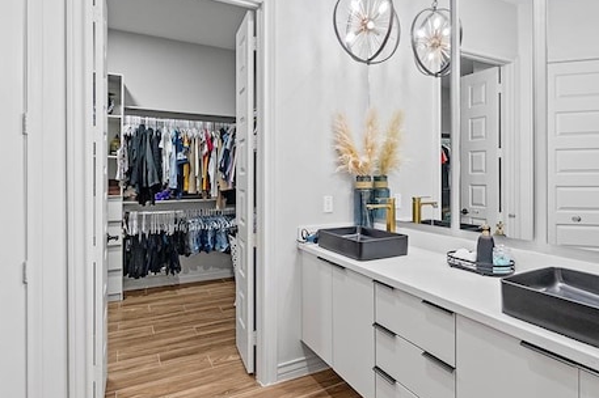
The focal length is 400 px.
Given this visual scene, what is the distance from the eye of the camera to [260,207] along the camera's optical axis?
251 centimetres

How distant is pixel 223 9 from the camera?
150 inches

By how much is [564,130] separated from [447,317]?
920 millimetres

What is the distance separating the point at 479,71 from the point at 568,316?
135 cm

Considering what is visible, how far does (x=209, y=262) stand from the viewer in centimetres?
517

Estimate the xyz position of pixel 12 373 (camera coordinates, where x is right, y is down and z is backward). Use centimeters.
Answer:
(-123, 75, -189)

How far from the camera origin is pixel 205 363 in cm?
290

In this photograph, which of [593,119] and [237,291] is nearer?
[593,119]

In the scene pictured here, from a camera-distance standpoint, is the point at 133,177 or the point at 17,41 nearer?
the point at 17,41

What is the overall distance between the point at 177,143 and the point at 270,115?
261 cm

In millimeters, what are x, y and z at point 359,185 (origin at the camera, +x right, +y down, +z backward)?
(411, -95, -2627)

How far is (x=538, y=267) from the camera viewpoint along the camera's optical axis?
63.9 inches

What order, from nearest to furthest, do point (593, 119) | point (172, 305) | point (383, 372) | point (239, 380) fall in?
point (593, 119), point (383, 372), point (239, 380), point (172, 305)

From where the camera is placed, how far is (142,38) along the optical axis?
466cm

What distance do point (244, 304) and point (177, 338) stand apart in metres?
0.93

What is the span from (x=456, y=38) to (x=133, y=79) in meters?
3.82

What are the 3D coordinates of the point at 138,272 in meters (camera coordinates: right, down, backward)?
(-1.76, 0.81, -4.63)

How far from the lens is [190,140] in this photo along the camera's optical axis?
481 cm

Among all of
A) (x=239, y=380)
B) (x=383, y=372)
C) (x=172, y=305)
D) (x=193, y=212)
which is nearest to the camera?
(x=383, y=372)

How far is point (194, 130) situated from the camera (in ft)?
16.0

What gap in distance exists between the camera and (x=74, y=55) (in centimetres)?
200

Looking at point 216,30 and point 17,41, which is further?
point 216,30

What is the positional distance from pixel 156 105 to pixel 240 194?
254 cm
